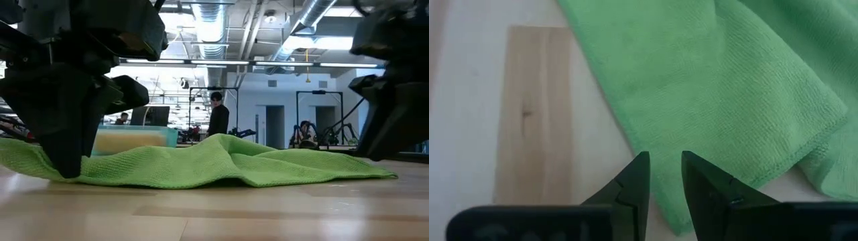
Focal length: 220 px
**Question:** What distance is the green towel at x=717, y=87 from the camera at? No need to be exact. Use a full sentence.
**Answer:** In camera coordinates, the green towel at x=717, y=87 has a depth of 146 mm.

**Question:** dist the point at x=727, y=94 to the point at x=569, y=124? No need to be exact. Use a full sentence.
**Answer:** A straight line from the point at x=727, y=94 to the point at x=569, y=124 would be 103 mm long.

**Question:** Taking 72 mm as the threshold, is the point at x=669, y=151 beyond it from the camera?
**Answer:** yes

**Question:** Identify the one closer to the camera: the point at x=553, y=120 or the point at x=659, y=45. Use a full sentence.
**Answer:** Out of the point at x=553, y=120 and the point at x=659, y=45, closest to the camera is the point at x=553, y=120.

